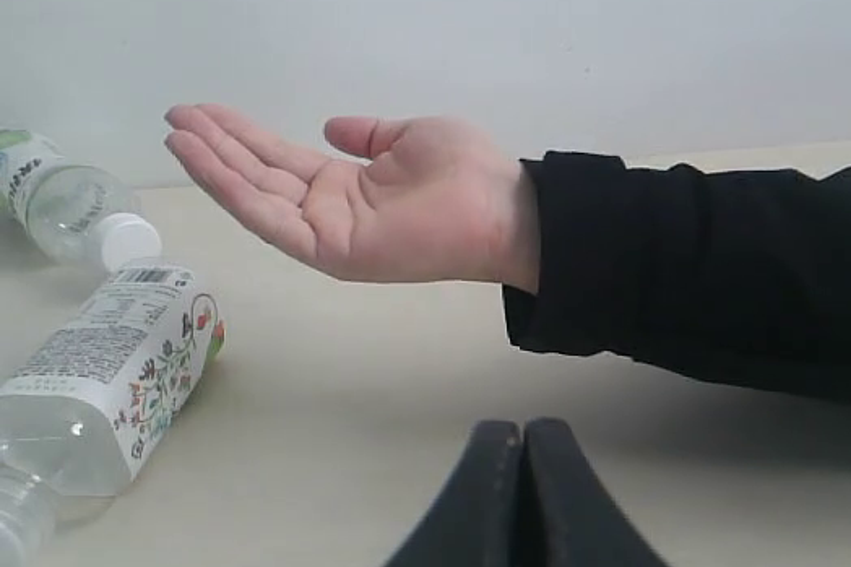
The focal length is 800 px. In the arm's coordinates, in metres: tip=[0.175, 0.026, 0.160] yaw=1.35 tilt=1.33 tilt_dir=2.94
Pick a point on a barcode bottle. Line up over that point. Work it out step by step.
Barcode bottle: pixel (116, 371)
Spot straight below the gripper: below the image
Gap right in the image ~ -0.192 m
Gap up in the image ~ 0.197 m
Image right, in the arm's axes = (cos(yaw), sin(yaw)) = (cos(1.35), sin(1.35)) = (0.219, 0.976)
Image up, in the arm's axes = (-sin(yaw), cos(yaw)) = (-0.976, 0.219)
Move = gap right * image right + gap up * image up = -0.192 * (0.219, 0.976) + 0.197 * (-0.976, 0.219) = (-0.234, -0.144) m
Target = tip + move = (0.175, 0.026) + (-0.234, -0.144) = (-0.059, -0.118) m
Distance to move = sqrt((-0.234)**2 + (-0.144)**2) = 0.275 m
Already lined up (within 0.02 m)? 0.275 >= 0.02, so no
